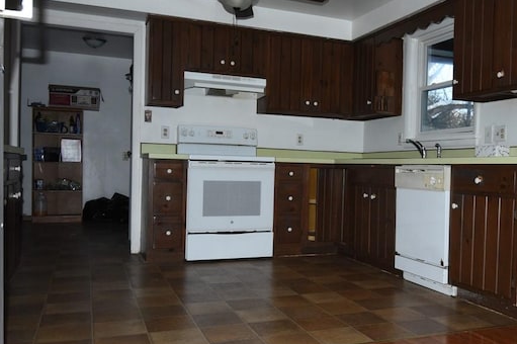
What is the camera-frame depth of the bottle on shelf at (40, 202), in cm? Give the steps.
Edge pixels: (40, 191), (39, 216)
True span across the line of sight ~ 35.8 cm
Span in the image = sqrt((40 - 39)**2 + (216 - 191)**2) = 25 px
Focal length ~ 530 px
Distance = focal length * true span / span in the image = 530 * 35.8 / 25 = 759.0 cm
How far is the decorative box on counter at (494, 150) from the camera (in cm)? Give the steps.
Edge pixels: (475, 150), (509, 150)
True span across the line of sight ~ 21.7 cm
Span in the image = 509 - 475 = 34 px
Distance = focal length * true span / span in the image = 530 * 21.7 / 34 = 338.3 cm
